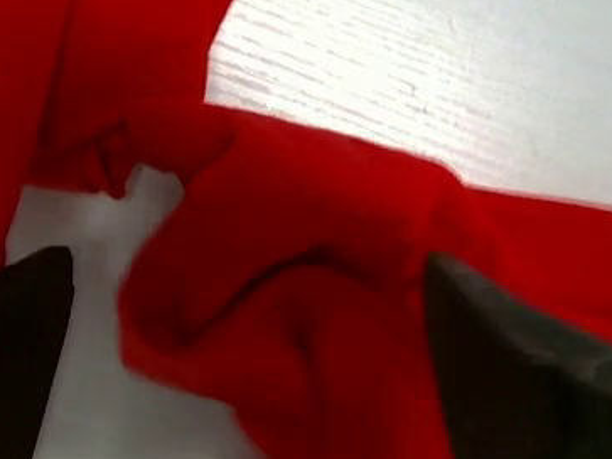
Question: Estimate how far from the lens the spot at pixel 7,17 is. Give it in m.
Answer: 0.132 metres

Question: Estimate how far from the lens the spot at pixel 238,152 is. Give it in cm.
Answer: 14.6 centimetres

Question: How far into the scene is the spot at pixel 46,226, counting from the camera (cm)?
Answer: 18.3 centimetres

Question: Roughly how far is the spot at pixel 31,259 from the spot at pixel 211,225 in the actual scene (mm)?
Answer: 41 millimetres

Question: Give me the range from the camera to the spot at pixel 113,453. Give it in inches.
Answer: 7.7 inches

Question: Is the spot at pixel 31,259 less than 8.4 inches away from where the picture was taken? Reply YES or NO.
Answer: YES

